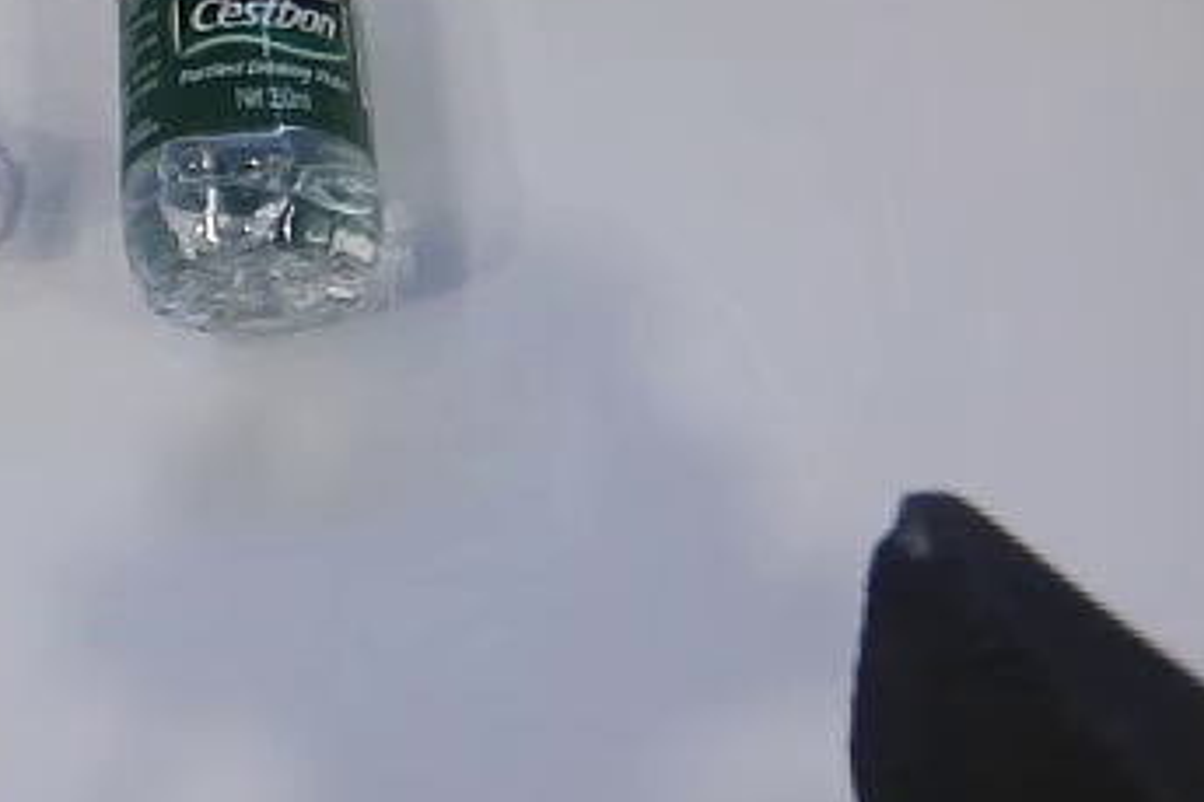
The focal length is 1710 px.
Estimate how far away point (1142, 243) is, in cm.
39.2
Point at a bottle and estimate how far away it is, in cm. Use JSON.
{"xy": [253, 194], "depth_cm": 37.7}
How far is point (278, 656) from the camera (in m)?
0.390
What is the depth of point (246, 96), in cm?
38.2
